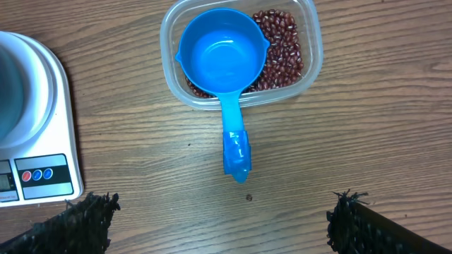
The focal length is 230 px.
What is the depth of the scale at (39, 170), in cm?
29.6
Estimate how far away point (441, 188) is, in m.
0.291
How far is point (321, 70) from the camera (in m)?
0.296
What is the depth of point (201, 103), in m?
0.228
